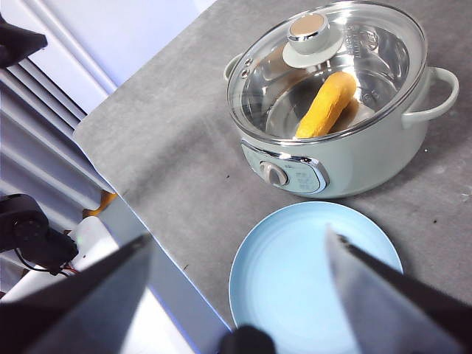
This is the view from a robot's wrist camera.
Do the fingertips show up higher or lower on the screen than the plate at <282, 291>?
Higher.
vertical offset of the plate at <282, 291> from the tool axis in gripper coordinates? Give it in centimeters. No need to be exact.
Down by 21 centimeters.
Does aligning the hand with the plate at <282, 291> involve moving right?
Yes.
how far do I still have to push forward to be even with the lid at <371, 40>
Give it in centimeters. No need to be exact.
36 centimeters.
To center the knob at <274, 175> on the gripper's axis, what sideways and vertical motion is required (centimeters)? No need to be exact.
Right by 4 centimeters / down by 7 centimeters.
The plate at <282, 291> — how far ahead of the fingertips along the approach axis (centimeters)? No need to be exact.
21 centimeters.
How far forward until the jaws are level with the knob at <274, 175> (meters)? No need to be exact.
0.26 meters.
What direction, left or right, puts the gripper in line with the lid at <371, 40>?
Right.
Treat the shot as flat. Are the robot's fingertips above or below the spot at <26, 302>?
Above.
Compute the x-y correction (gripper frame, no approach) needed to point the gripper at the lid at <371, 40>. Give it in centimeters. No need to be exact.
Right by 17 centimeters / up by 8 centimeters.
